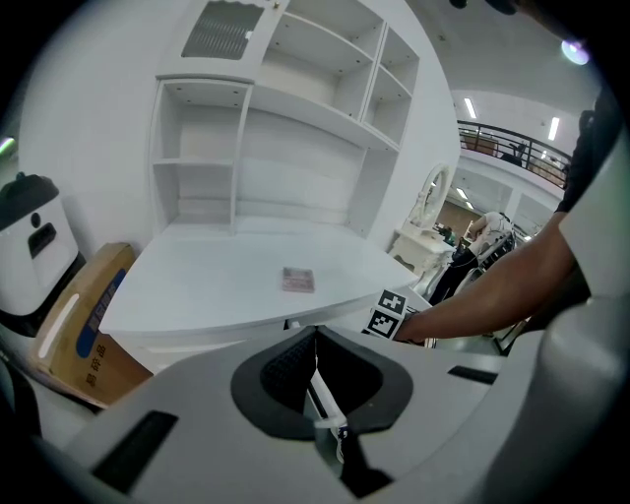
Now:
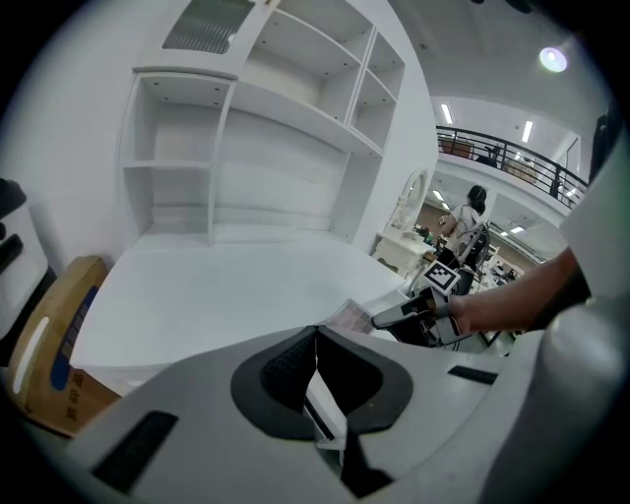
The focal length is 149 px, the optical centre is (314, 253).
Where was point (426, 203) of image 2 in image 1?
[449, 201]
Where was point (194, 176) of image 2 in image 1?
[217, 172]
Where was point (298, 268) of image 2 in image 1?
[311, 258]
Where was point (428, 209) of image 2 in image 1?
[451, 207]
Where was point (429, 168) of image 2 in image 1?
[451, 165]
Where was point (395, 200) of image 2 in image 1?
[414, 197]
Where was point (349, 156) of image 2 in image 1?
[366, 151]
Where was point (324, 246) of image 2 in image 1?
[338, 240]
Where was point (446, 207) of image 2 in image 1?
[470, 206]
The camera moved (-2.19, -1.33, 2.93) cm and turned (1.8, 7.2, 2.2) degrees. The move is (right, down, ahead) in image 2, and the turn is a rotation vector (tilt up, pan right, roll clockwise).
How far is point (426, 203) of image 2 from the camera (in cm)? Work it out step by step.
Same point in image 1: (449, 201)
Lens distortion: too large to triangulate
Depth by eye ≈ 401.8 cm
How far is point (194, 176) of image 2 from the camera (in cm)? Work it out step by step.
Same point in image 1: (217, 172)
Lens distortion: too large to triangulate
Depth by eye ≈ 46.6 cm
